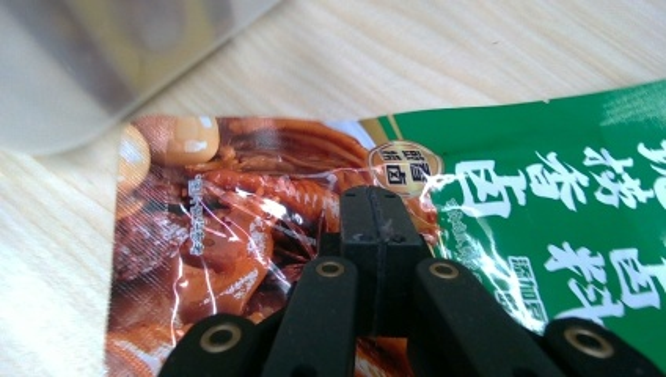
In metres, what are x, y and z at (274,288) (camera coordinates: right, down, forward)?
(-0.015, 0.026, 0.088)

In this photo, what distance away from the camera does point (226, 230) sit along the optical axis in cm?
11.2

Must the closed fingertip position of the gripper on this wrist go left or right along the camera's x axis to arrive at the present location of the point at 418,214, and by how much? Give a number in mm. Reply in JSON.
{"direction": "right", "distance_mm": 20}

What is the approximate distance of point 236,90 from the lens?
13.5 centimetres

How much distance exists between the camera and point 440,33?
0.522ft

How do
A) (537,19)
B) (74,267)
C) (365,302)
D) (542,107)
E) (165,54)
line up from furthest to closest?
(537,19)
(542,107)
(165,54)
(74,267)
(365,302)

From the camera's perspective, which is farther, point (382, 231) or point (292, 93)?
point (292, 93)

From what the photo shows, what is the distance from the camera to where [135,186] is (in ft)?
0.380

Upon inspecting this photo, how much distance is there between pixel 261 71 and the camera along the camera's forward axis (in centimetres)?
13.9

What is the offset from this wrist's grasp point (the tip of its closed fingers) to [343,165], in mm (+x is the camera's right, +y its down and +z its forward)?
(-5, -15, 15)

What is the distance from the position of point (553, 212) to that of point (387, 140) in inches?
2.67

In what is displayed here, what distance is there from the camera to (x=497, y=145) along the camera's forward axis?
0.137m

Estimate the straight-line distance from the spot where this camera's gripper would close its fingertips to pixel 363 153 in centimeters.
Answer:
2.7

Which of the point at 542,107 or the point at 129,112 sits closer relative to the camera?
the point at 129,112

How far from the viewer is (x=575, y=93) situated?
6.17 inches

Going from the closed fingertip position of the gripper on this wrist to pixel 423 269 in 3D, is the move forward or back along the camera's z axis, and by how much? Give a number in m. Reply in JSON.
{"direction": "back", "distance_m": 0.042}

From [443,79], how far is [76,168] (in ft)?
0.480

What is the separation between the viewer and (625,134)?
14.5cm

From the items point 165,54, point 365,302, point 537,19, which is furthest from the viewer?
point 537,19

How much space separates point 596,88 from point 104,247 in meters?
0.214

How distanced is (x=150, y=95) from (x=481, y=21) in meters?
0.153

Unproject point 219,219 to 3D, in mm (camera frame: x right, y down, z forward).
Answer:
(-38, 10, 113)

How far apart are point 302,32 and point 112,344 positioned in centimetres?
13.5

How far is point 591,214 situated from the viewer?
0.128 meters

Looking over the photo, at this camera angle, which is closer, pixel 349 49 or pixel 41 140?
pixel 41 140

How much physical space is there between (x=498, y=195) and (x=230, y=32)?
125 millimetres

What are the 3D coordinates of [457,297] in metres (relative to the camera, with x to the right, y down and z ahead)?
(0.023, 0.020, 0.062)
